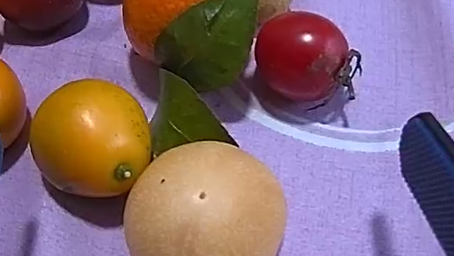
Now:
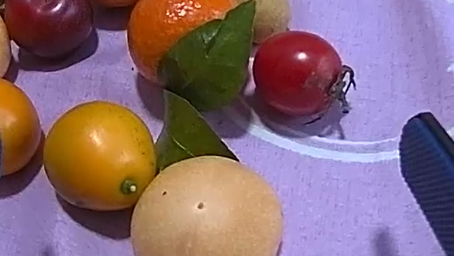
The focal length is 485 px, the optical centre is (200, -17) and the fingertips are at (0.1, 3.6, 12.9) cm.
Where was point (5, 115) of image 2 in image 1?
out of view
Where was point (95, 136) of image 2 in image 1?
[87, 117]
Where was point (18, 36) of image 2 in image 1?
[4, 7]
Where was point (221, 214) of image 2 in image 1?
[224, 204]
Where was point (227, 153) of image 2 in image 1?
[226, 139]
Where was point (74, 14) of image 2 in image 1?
out of view
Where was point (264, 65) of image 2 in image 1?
[267, 46]
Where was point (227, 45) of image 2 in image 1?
[231, 22]
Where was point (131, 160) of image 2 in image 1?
[125, 143]
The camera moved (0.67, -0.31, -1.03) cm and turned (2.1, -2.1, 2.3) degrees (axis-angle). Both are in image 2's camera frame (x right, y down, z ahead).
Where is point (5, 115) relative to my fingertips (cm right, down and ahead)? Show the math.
Same point in image 1: out of view, so can't triangulate
Depth: about 15.9 cm
Right of the camera: about -7.0 cm
Down from the camera: about 4.7 cm
Offset = (right, down, depth) - fingertips = (-7.0, 4.7, 15.9) - (0.1, 3.6, 12.9) = (-7.1, 1.1, 3.0) cm
Between the fingers? no
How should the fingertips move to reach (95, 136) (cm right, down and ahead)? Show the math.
Same point in image 1: (87, 117)
Lens distortion: too large to triangulate
Depth: about 14.3 cm
Right of the camera: about -3.3 cm
Down from the camera: about 4.8 cm
Offset = (right, down, depth) - fingertips = (-3.3, 4.8, 14.3) - (0.1, 3.6, 12.9) = (-3.4, 1.2, 1.4) cm
Between the fingers? maybe
